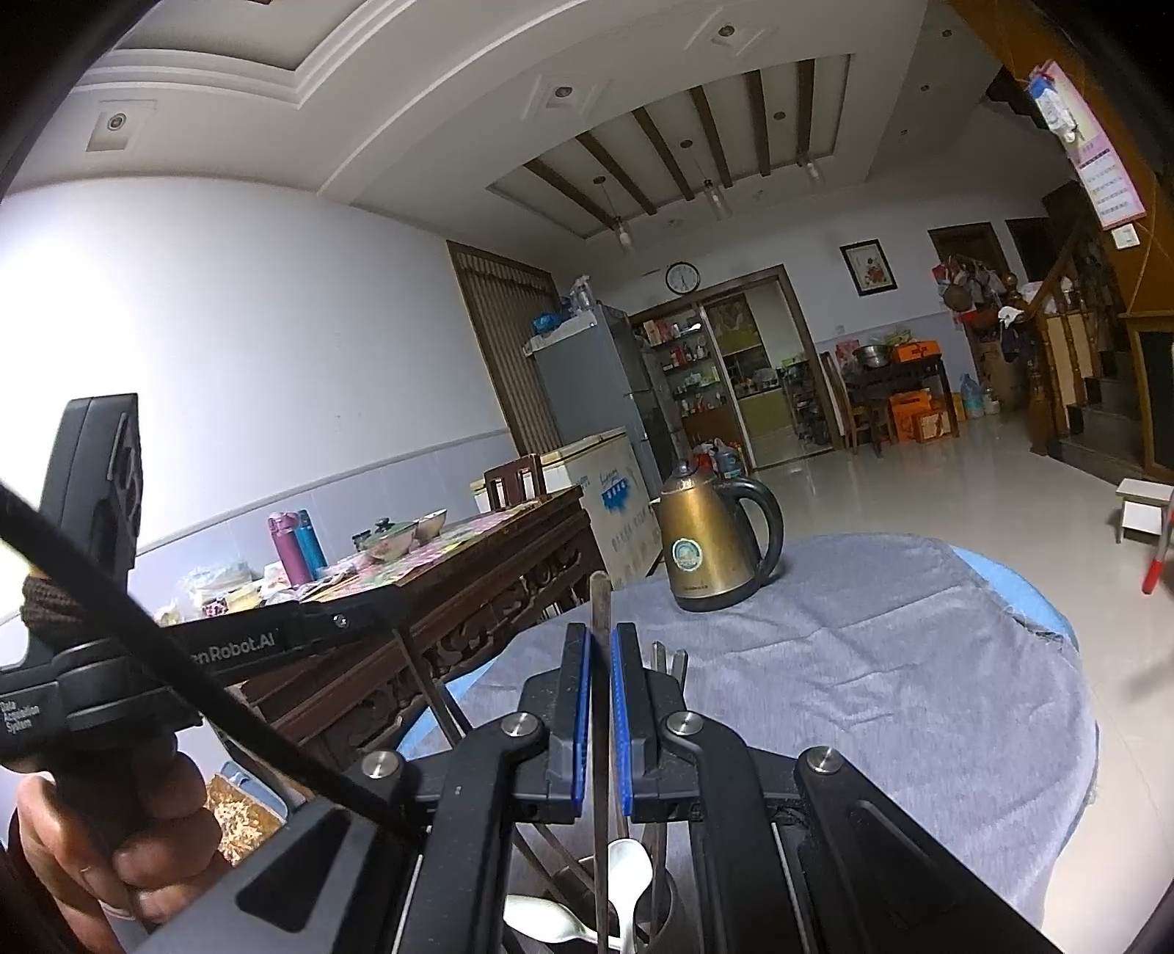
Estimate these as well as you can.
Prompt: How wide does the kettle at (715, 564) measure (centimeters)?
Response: 19.3 centimeters.

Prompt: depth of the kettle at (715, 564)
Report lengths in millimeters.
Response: 671 millimeters.

